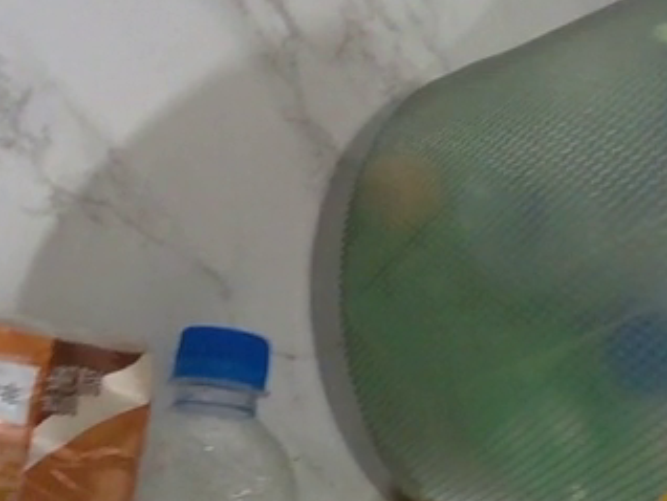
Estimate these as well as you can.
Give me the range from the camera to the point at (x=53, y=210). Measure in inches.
About 10.2in from the camera.
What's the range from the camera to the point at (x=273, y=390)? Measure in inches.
It's roughly 12.1in from the lens.
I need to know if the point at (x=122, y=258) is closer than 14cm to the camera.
no
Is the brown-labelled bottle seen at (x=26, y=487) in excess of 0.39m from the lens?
no
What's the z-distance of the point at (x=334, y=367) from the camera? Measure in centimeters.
It's roughly 32.1cm from the lens.
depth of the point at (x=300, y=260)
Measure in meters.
0.325m from the camera.
